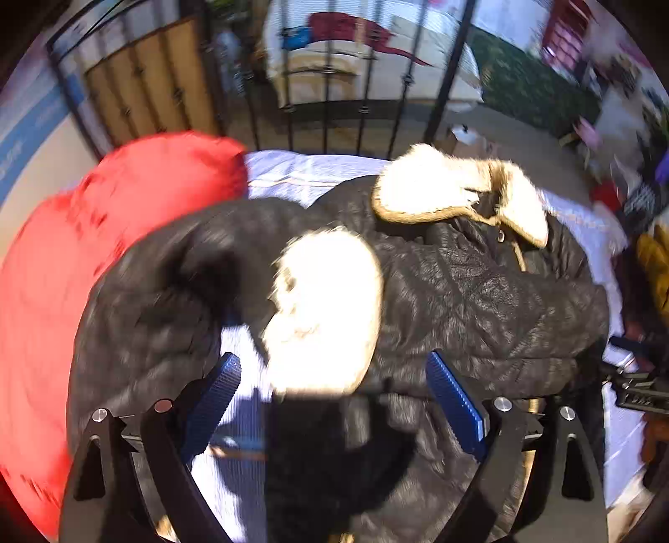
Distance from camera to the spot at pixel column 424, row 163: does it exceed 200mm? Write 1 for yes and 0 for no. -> 1
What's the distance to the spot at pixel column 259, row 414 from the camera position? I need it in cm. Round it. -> About 20cm.
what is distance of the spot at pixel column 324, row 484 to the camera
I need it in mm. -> Roughly 144mm from the viewpoint.
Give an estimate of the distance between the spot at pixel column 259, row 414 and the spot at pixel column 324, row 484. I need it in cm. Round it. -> About 9cm apart.
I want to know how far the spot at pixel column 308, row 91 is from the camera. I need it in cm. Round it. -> I'd estimate 96cm.
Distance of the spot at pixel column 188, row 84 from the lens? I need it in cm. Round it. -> Looks like 50cm.
